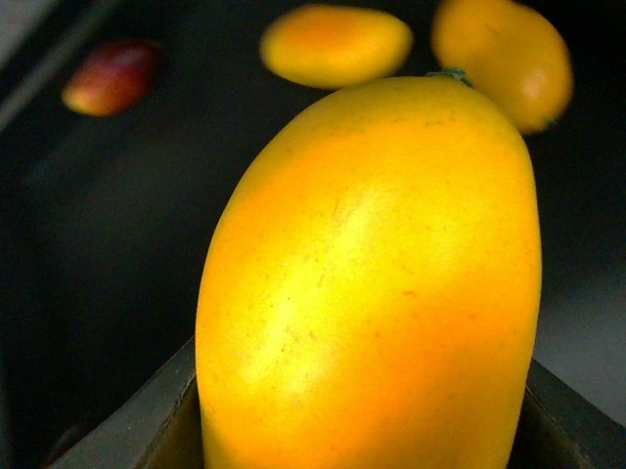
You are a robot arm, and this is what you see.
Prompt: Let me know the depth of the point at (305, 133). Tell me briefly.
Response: Roughly 2.7 inches.

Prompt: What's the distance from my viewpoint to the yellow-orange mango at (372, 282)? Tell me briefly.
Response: 2.3 inches from the camera.

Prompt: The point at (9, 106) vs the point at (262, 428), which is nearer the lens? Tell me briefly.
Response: The nearer one is the point at (262, 428).

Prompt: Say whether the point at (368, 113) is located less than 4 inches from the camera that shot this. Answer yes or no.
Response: yes

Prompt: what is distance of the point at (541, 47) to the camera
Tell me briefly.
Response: Depth: 9.2 inches.

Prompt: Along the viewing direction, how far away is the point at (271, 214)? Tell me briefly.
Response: Looks like 2.5 inches.

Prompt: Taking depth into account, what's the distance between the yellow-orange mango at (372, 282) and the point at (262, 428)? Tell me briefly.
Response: I get 1.1 inches.

